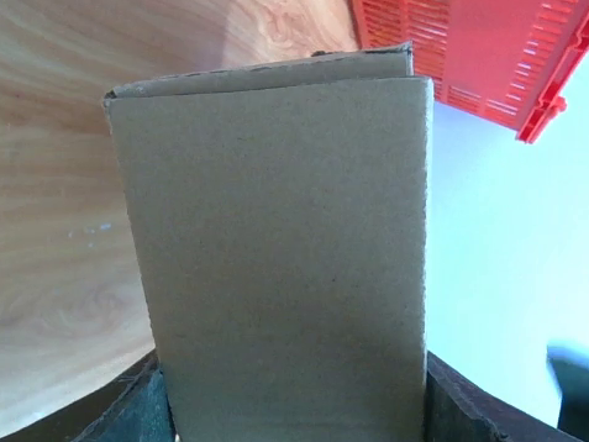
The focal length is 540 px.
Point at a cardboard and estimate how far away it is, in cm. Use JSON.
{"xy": [274, 153], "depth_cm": 9.8}
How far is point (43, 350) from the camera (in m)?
0.264
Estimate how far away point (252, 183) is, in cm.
10.0
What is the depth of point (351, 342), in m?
0.113
